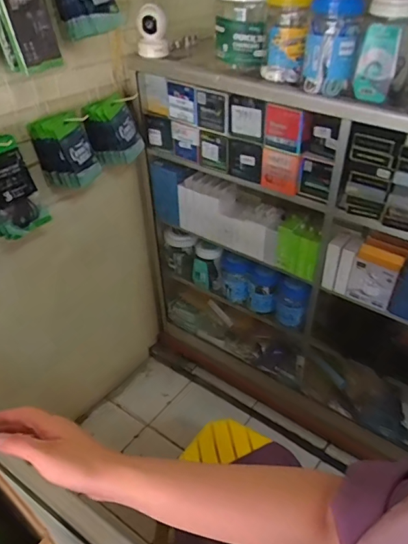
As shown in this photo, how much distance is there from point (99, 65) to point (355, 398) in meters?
1.210

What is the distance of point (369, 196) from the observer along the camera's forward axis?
906 millimetres

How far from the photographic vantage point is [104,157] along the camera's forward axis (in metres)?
1.239

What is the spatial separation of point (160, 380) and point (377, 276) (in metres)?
1.206

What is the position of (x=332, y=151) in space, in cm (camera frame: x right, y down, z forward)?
(28.8, -26.4, 95.1)

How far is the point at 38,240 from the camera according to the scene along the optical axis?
1346mm

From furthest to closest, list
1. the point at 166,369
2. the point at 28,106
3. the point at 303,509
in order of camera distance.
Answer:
the point at 166,369
the point at 28,106
the point at 303,509

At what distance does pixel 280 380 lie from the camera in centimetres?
145.9

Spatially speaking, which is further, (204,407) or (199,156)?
(204,407)

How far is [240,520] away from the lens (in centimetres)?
36.5

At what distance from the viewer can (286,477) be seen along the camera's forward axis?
377 mm

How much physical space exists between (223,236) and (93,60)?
1.882ft

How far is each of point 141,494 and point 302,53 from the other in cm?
89.8

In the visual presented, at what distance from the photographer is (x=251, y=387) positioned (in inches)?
64.10

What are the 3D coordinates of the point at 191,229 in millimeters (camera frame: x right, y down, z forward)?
(-38, -134, 1400)

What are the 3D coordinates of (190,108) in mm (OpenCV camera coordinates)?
(-31, -421, 1157)

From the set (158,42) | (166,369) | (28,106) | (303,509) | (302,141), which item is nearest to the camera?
(303,509)

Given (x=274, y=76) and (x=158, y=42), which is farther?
(x=158, y=42)

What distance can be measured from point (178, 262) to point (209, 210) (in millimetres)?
346

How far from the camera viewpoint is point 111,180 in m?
1.421

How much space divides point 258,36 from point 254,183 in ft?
1.043

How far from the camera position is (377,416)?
123.4 cm

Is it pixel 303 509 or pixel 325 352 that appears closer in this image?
pixel 303 509
